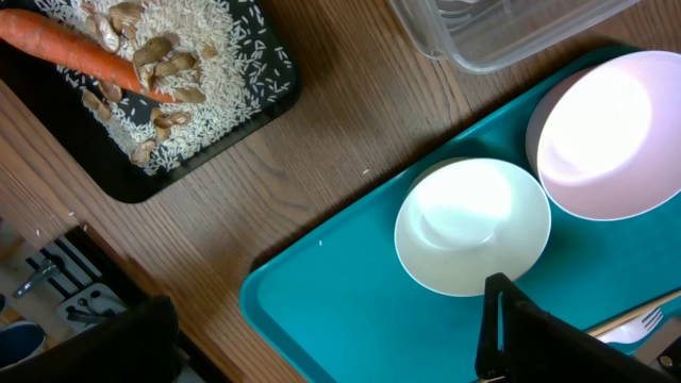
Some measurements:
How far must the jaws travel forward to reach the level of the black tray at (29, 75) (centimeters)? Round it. 21
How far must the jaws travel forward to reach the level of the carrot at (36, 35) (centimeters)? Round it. 20
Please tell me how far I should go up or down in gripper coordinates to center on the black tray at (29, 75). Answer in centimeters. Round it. up: 4
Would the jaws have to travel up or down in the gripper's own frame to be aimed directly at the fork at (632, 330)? down
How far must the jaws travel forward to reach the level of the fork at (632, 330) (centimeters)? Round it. 18
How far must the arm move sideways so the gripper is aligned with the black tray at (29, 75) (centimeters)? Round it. left: 25
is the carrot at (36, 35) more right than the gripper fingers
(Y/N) N
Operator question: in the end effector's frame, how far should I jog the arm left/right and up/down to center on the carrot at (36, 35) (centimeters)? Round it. left: 22; up: 7
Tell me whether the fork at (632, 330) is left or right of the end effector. right
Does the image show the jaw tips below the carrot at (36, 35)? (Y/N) Y
